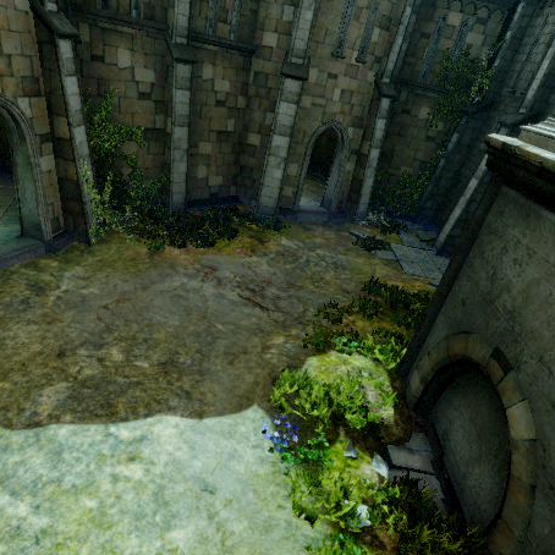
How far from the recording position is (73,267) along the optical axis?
33.9 ft

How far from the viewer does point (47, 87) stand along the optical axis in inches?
374

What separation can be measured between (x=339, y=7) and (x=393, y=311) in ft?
35.7

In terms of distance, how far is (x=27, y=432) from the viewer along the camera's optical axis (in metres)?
5.90

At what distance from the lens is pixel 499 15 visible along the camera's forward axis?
53.1 ft

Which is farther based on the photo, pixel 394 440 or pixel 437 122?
pixel 437 122

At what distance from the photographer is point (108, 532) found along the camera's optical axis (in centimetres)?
463

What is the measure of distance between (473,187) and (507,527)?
12990 mm

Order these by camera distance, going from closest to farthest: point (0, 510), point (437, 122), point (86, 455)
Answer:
1. point (0, 510)
2. point (86, 455)
3. point (437, 122)

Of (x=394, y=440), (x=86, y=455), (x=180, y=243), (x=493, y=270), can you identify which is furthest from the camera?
(x=180, y=243)

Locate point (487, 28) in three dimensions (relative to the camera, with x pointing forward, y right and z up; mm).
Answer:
(16406, 8478, 10086)

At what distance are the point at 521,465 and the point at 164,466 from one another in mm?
4722

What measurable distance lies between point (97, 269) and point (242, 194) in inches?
318

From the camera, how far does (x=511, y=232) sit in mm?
6001

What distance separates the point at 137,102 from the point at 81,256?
5.40m

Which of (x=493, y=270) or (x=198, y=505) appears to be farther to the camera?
(x=493, y=270)

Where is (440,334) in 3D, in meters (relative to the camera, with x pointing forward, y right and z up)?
(7.40, 3.03, -1.07)

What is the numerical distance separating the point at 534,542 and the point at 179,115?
44.6 feet

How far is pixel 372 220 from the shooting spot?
18277 mm

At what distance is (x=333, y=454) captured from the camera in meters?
6.66

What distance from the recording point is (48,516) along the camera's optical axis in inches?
183

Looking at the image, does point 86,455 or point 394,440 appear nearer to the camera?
point 86,455

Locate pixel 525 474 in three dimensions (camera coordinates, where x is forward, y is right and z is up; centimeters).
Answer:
(481, 298, -239)
